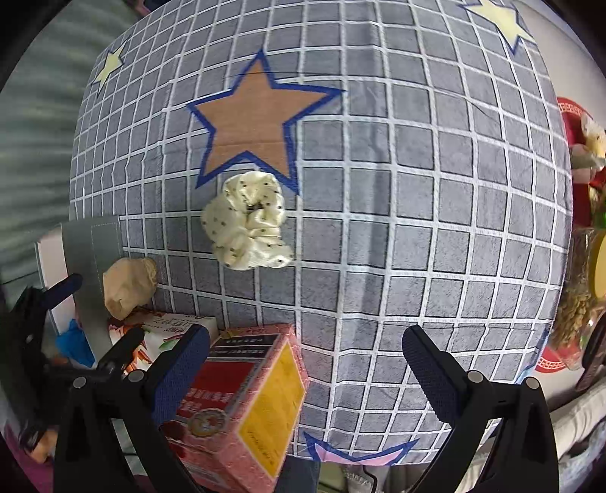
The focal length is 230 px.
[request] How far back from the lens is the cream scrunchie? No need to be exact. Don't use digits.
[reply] Sixteen centimetres.
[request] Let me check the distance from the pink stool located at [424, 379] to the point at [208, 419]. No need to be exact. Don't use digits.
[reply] No pink stool visible.
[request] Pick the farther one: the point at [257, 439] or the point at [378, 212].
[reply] The point at [378, 212].
